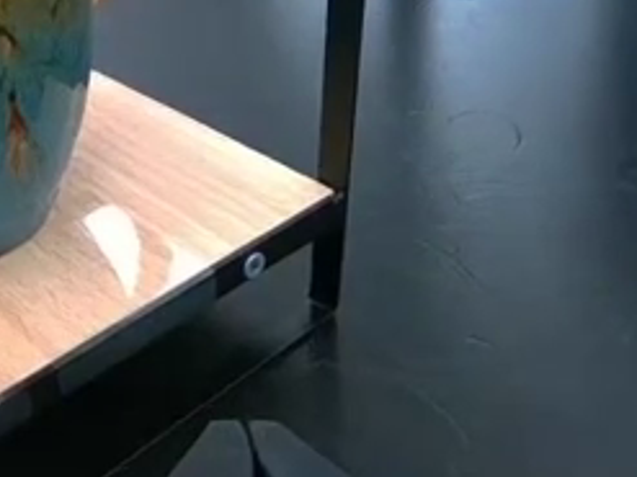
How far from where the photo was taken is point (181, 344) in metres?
0.253

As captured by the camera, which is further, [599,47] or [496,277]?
[599,47]

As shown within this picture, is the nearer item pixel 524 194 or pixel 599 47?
pixel 524 194

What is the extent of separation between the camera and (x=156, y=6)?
46.1 cm

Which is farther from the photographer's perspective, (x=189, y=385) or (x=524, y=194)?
(x=524, y=194)

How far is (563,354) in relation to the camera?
257mm

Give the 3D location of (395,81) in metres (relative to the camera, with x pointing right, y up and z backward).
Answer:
(0.032, 0.069, -0.394)

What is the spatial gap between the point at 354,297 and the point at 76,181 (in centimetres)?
9.6

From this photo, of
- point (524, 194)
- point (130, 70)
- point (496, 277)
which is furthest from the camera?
point (130, 70)

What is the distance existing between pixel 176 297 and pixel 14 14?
0.254 ft

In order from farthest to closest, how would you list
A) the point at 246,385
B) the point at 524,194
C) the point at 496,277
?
the point at 524,194 > the point at 496,277 > the point at 246,385

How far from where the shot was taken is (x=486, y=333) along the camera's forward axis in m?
0.263

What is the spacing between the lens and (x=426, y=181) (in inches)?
12.95

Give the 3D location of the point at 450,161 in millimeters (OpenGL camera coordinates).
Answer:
(49, 29, -341)

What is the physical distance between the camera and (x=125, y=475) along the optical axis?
21.2 cm

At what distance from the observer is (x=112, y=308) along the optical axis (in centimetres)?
20.0

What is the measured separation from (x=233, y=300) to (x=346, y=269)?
0.041m

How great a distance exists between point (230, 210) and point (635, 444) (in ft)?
0.405

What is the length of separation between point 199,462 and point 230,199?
15.4 cm

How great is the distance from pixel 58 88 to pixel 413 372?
128 millimetres

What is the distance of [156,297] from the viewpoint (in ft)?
0.667

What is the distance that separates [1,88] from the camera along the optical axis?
173 mm

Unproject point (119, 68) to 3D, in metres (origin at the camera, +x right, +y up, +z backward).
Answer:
(-0.096, 0.082, -0.401)
